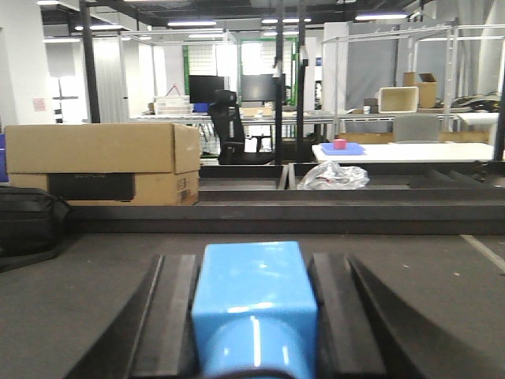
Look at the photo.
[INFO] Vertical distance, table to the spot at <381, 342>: 35 cm
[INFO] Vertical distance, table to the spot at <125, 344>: 35 cm
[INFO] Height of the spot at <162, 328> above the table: 35 cm
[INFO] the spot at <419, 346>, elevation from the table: 35 cm
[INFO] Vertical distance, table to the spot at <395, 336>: 35 cm
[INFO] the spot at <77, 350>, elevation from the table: 0 cm
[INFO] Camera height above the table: 40 cm
